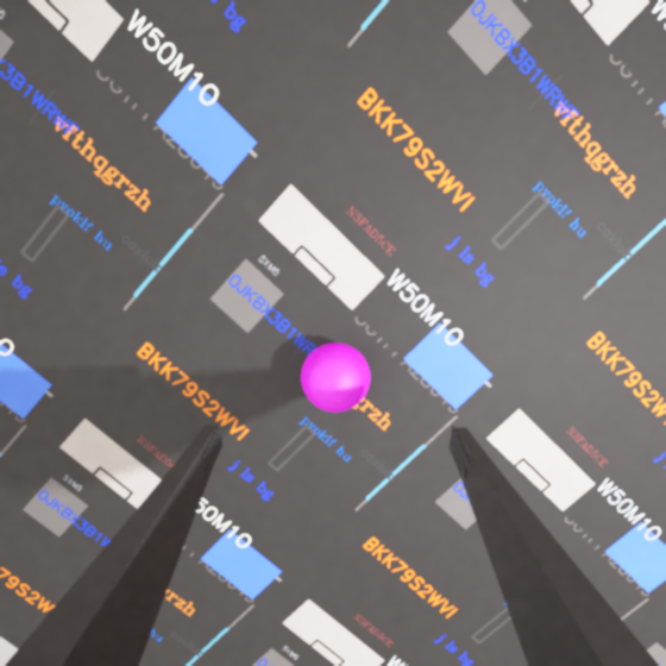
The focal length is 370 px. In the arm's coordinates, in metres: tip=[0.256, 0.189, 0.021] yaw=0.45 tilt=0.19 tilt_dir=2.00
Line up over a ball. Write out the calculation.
Ball: pixel (335, 377)
Spot straight below the gripper: (335, 399)
Gap right in the image: about 0.000 m
Gap up in the image: about 0.012 m
Image right, in the arm's axes = (cos(yaw), sin(yaw)) = (cos(0.45), sin(0.45)) = (0.900, 0.435)
Image up, in the arm's axes = (-sin(yaw), cos(yaw)) = (-0.435, 0.900)
Move = gap right * image right + gap up * image up = 0.000 * (0.900, 0.435) + 0.012 * (-0.435, 0.900) = (-0.005, 0.011) m
Target = tip + move = (0.256, 0.189) + (-0.005, 0.011) = (0.251, 0.200) m
Length of the move = sqrt((-0.005)^2 + 0.011^2) = 0.012 m
Lined up before moving (within 0.02 m)? 0.012 < 0.02, so yes
